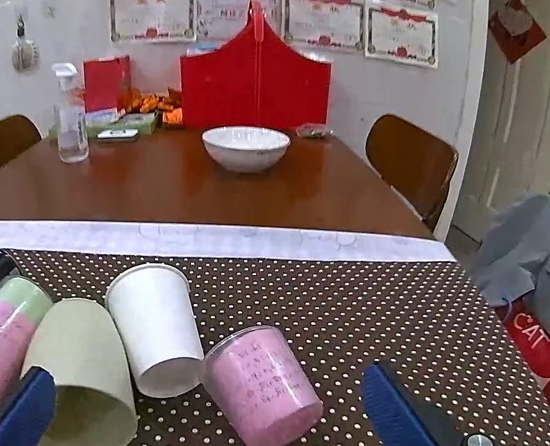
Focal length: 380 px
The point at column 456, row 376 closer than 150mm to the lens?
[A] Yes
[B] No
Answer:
[B]
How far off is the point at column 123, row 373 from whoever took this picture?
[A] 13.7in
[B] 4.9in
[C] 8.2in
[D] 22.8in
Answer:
[C]
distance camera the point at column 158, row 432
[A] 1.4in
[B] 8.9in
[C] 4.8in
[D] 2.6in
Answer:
[B]
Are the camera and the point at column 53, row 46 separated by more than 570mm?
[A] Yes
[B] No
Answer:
[A]
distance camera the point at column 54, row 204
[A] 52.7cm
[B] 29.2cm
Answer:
[A]
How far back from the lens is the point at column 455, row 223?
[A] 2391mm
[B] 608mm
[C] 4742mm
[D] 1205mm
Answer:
[A]
